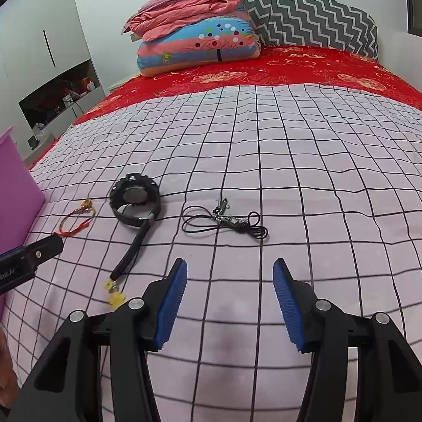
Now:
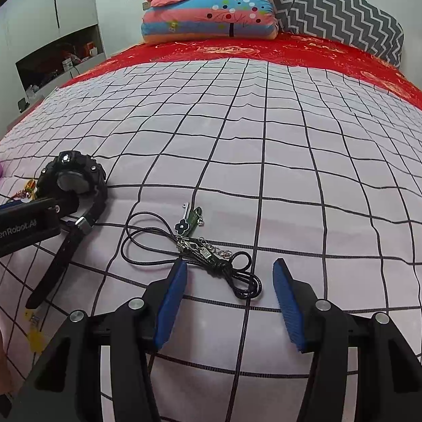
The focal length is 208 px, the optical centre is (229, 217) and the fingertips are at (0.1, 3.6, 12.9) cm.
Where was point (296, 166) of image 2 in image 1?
[282, 167]
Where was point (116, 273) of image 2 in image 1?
[181, 241]
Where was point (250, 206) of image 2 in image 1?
[256, 194]
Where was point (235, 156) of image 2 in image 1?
[242, 167]
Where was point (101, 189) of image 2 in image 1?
[158, 197]
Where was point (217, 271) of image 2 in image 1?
[242, 229]
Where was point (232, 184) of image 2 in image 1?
[243, 183]
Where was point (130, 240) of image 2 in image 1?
[186, 223]
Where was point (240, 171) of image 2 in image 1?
[246, 175]
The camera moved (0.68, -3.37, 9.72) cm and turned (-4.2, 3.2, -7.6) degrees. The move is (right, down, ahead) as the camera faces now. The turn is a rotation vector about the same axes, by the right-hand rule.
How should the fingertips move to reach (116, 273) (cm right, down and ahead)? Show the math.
In image 1: (181, 241)
Lens distortion: too large to triangulate
Depth ≈ 11.8 cm
Right of the camera ≈ -7.4 cm
Down from the camera ≈ 3.7 cm
Offset = (right, down, depth) - fingertips = (-7.4, 3.7, 11.8) - (0.1, 3.6, 12.9) = (-7.5, 0.1, -1.1) cm
Would closing now pinch that exact spot? no
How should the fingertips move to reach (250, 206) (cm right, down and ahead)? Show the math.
In image 1: (256, 194)
Lens distortion: small
Without the rotation = (256, 194) rotated by (4.2, -3.2, 7.6) degrees = (248, 182)
Shift in y = 182 - 206 = -24 px
Pixels from centre = 182 - 217 = -35 px
Depth = (focal length * move down - pixels from centre * move ahead) / shift = (208 * (-3.37) - (-35) * 9.72) / (-24) = (-700.96 - (-340.2)) / (-24) = -360.76 / (-24) = 15.0 cm
Right of the camera = (x - centre x) * depth / focal length = (250 - 229) * 15.0 / 208 = 1.5 cm
Down from the camera = (y - centre y) * depth / focal length = (206 - 217) * 15.0 / 208 = -0.8 cm
Offset = (right, down, depth) - fingertips = (1.5, -0.8, 15.0) - (0.1, 3.6, 12.9) = (1.4, -4.4, 2.1) cm
Would closing now pinch that exact spot? no
